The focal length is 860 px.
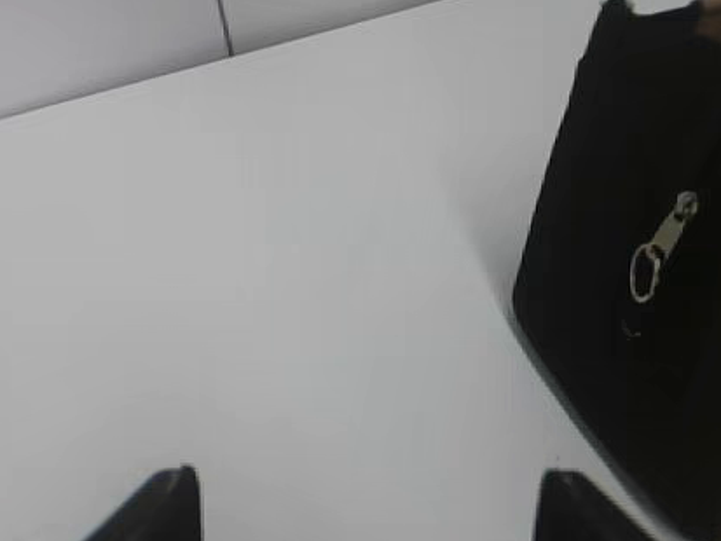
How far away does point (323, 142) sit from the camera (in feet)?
1.960

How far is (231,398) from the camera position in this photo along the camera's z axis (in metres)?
0.450

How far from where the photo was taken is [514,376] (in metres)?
0.440

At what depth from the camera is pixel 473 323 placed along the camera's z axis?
0.468 metres

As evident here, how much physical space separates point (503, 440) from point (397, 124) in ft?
0.872

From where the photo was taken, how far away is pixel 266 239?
1.755 ft

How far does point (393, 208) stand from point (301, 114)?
0.127 m

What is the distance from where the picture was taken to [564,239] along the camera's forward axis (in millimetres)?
376

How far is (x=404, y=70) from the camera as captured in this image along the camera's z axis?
2.120 feet

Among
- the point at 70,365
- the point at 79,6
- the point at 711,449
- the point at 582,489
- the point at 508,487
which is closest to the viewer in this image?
the point at 582,489

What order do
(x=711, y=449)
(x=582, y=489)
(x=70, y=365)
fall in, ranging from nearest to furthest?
(x=582, y=489) → (x=711, y=449) → (x=70, y=365)

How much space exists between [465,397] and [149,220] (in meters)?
0.248

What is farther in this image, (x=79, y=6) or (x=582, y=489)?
(x=79, y=6)

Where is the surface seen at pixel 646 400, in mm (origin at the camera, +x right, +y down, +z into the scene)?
(118, 54, 356)

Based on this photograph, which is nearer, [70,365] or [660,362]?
[660,362]

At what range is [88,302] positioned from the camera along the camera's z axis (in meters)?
0.513

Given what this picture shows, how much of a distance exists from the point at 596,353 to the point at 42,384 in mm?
295

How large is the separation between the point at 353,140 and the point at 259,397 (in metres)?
0.219

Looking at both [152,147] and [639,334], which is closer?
[639,334]

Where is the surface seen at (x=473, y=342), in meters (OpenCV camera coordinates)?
(0.061, 0.039, 0.458)

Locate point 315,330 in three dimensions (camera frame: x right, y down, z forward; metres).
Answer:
(-0.025, 0.034, 0.478)

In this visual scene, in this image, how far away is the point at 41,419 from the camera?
455 millimetres

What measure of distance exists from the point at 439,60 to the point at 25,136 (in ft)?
1.032
